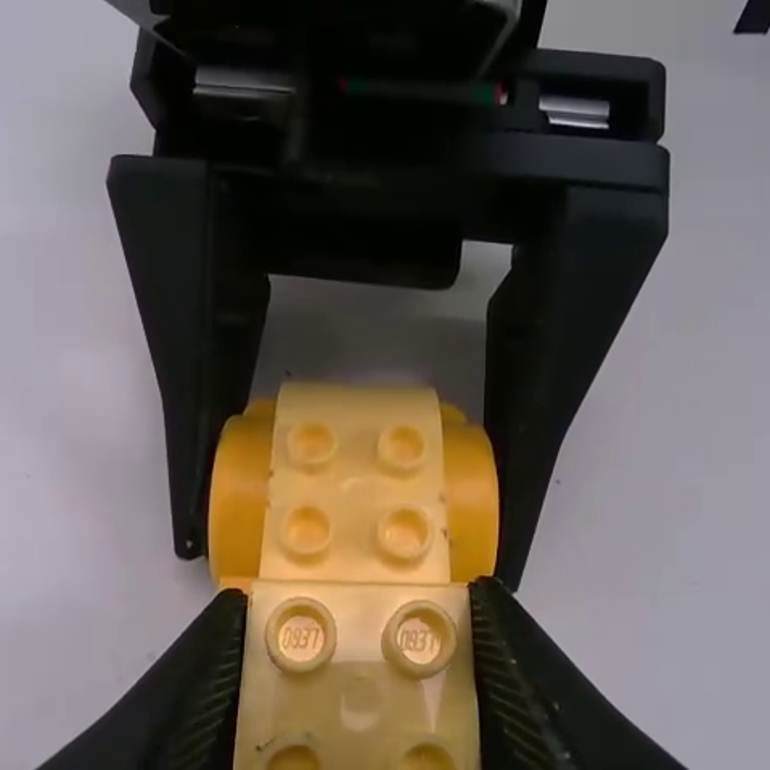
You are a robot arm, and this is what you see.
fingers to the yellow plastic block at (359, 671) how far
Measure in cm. 0.9 centimetres.
